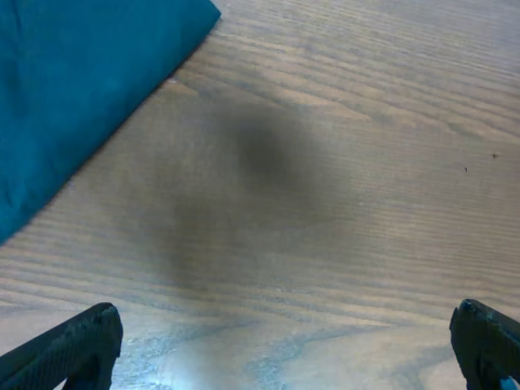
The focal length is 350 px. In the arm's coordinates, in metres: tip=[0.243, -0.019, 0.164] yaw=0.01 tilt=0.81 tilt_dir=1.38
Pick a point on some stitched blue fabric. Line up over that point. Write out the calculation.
Stitched blue fabric: at (52, 64)
Spot straight below the gripper: (236, 316)
Offset right in the picture ≈ -0.142 m
Offset up in the picture ≈ 0.168 m
Picture right, in the arm's axes = (cos(yaw), sin(yaw)) = (cos(0.01), sin(0.01)) = (1.000, 0.010)
Picture up, in the arm's axes = (-sin(yaw), cos(yaw)) = (-0.010, 1.000)
Move = offset right × picture right + offset up × picture up = -0.142 × (1.000, 0.010) + 0.168 × (-0.010, 1.000) = (-0.144, 0.167) m
New position = tip + move = (0.243, -0.019) + (-0.144, 0.167) = (0.099, 0.148) m
Distance to move = √((-0.144)² + 0.167²) = 0.221 m
Lined up already (within 0.02 m)? 0.221 ≥ 0.02, so no
